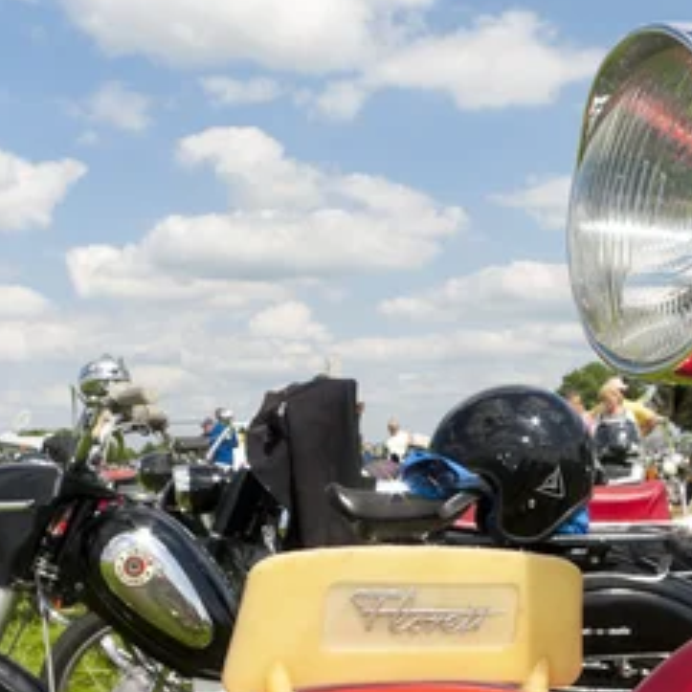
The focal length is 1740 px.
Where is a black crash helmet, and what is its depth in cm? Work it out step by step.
Location: (521, 457)
Endpoints: (475, 394), (564, 521)
Apparent span = √((564 − 475)² + (521 − 394)²) = 155 px
Physical span ≈ 25.7 cm
Depth = focal length × physical span / apparent span = 1740 × 25.7 / 155 = 288.5 cm
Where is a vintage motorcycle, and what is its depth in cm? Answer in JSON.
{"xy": [127, 627], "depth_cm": 259.6}
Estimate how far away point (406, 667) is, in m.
1.269
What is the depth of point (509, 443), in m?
2.863
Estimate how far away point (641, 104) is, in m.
1.278
